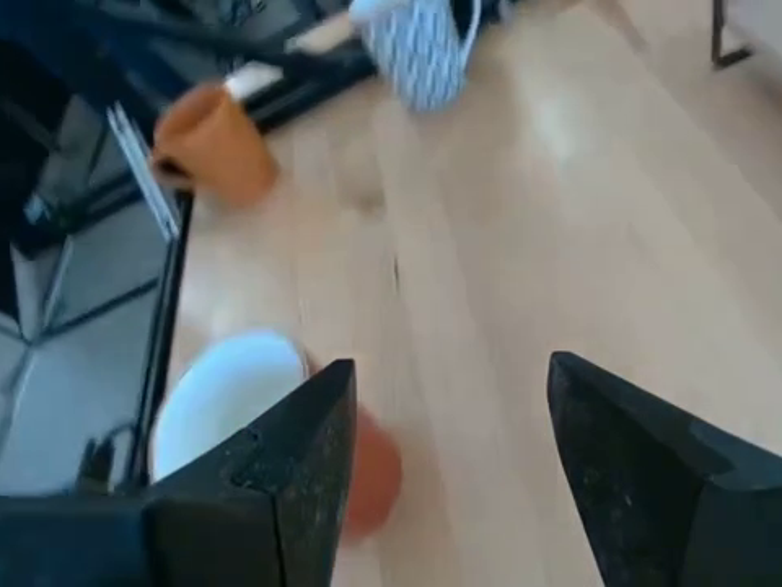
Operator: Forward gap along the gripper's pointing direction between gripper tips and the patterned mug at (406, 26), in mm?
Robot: 408
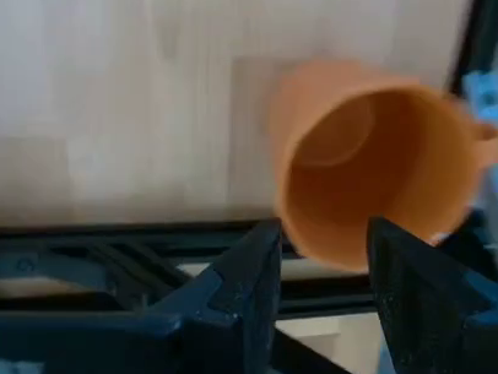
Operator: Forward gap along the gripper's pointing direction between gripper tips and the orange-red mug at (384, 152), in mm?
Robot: 132
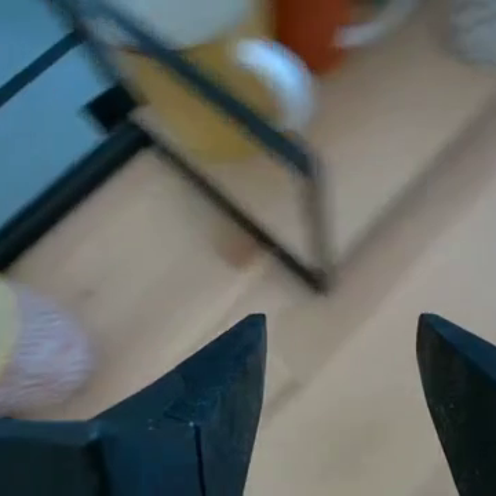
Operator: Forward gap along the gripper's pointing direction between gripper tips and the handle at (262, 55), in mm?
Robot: 144
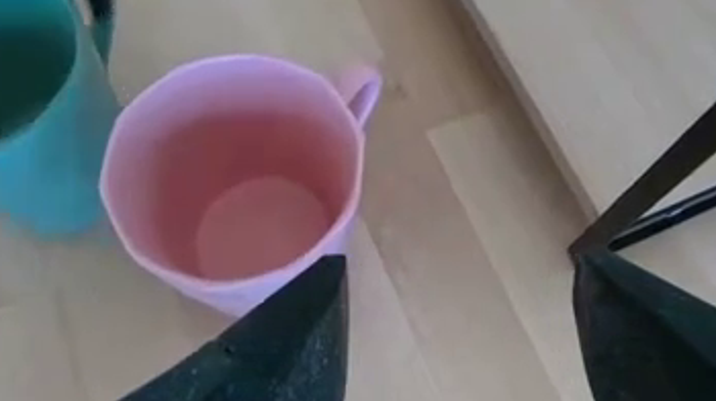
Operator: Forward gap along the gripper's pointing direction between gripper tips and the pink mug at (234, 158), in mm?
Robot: 189
